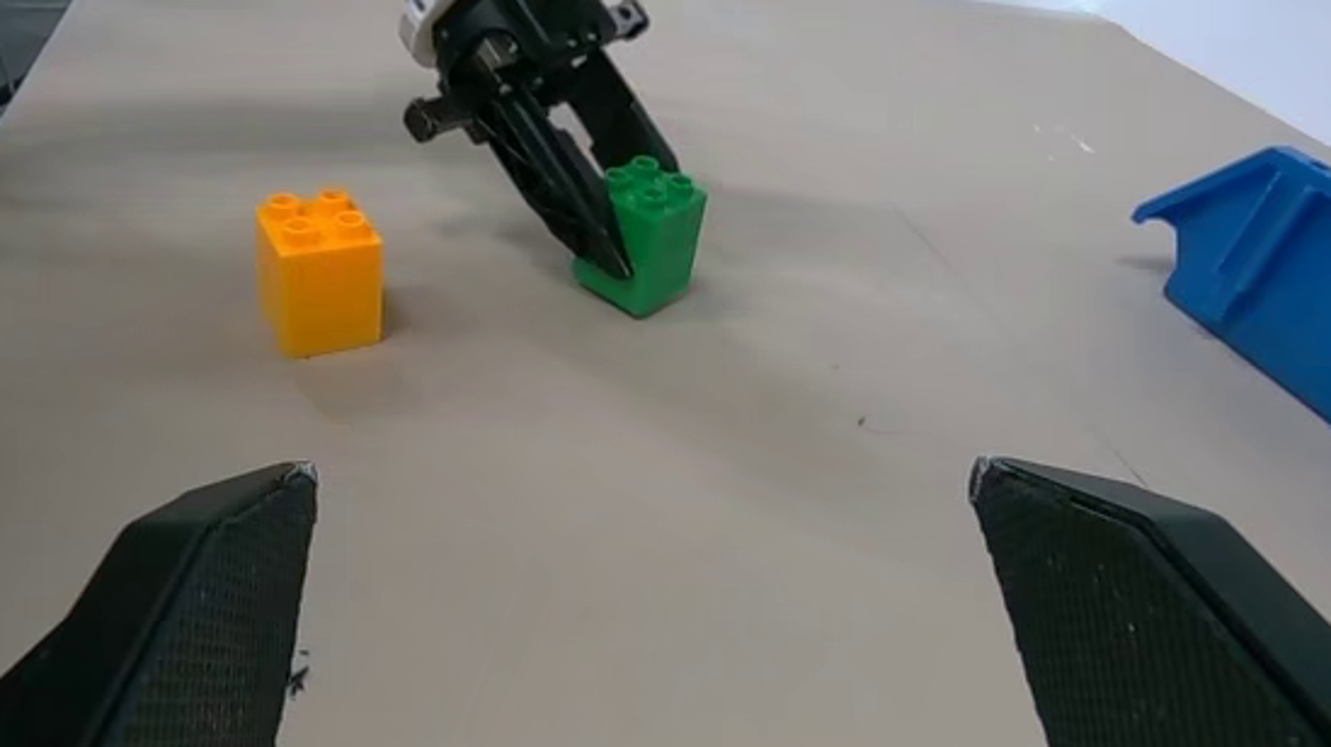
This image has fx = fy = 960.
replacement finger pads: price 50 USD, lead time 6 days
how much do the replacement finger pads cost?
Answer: 50 USD
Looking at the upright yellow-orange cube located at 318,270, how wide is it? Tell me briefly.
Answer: About 3.9 centimetres.
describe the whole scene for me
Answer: Two black gripper fingers reach in from the bottom corners over a plain greyish-beige surface. Farther back, another black gripper is on a green toy brick, with a yellow-orange brick standing to its left. Part of a blue plastic object, maybe a bin, shows at the right edge.
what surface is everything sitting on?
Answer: a plain greyish-beige tabletop
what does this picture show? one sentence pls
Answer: A wrist-camera view of a light tabletop with two toy bricks, a second black gripper at one of them, and a blue plastic item partly in view.
